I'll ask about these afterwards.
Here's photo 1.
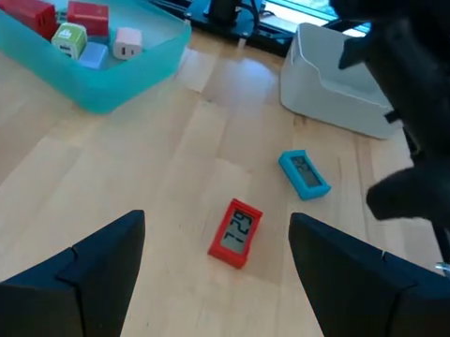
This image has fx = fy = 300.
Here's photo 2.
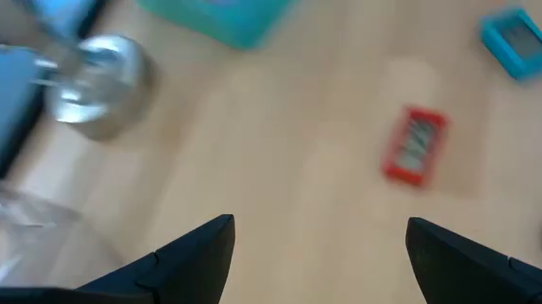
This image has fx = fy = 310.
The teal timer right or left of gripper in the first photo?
right
